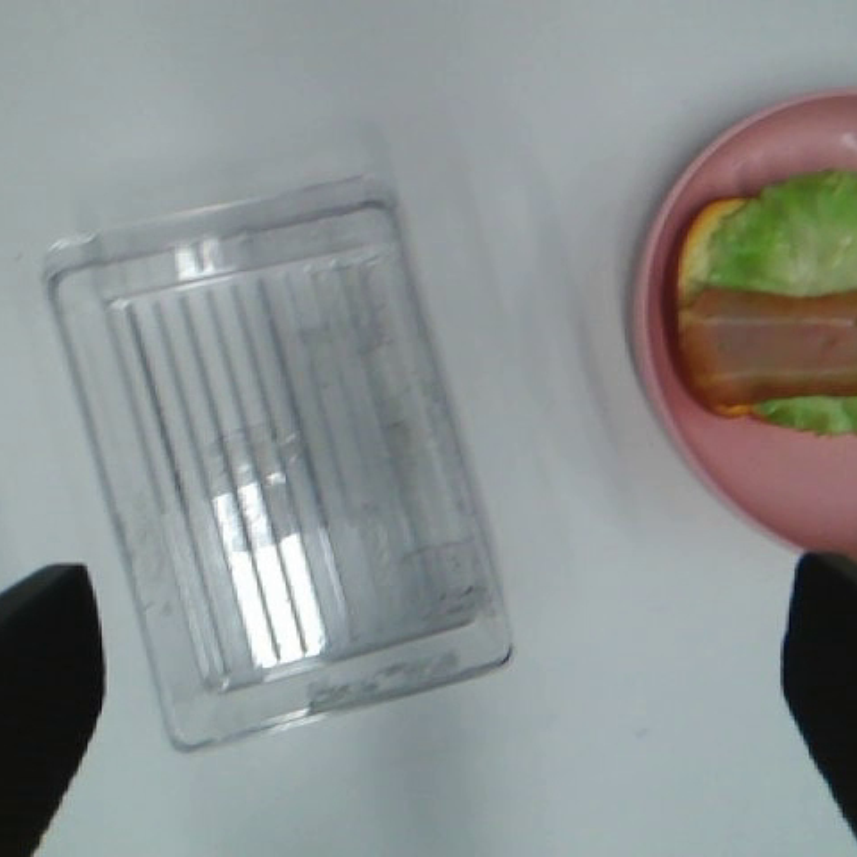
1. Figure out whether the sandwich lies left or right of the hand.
right
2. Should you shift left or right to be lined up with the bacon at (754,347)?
right
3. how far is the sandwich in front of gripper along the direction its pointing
about 25.3 centimeters
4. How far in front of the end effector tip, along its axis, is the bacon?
about 24.4 centimeters
